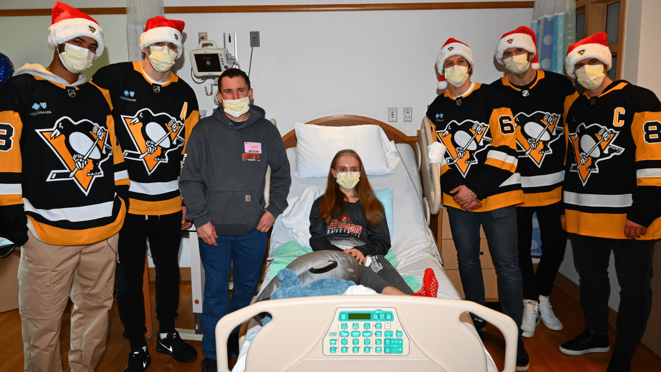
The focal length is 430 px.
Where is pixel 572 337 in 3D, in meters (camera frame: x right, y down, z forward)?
(1.40, 0.87, 2.47)

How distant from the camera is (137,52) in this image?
117 inches

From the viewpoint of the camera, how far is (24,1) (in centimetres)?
321

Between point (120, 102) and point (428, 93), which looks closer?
point (120, 102)

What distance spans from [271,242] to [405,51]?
173 cm

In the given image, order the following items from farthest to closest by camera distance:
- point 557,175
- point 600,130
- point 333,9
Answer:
point 333,9 → point 557,175 → point 600,130

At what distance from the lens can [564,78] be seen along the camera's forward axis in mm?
2340

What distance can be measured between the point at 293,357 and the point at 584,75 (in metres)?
1.84

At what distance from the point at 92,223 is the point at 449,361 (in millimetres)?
1501

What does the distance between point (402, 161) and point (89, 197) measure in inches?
73.0

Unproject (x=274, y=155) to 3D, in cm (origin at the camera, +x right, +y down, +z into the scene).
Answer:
(-28, -16, 220)

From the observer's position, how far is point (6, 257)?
289cm

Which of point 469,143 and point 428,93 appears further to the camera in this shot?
point 428,93

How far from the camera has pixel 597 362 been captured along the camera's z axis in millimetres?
2225

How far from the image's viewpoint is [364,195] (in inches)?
91.0

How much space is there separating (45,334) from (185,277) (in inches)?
67.8

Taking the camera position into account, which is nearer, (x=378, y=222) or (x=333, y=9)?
(x=378, y=222)

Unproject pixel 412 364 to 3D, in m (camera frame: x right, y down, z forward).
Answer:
(0.24, 0.52, 1.26)

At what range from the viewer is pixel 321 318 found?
4.19 feet

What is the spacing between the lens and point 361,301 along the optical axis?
1271mm

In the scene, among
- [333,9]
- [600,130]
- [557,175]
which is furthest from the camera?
[333,9]

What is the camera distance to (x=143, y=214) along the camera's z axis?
2.16 m

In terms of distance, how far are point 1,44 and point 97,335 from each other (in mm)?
2637
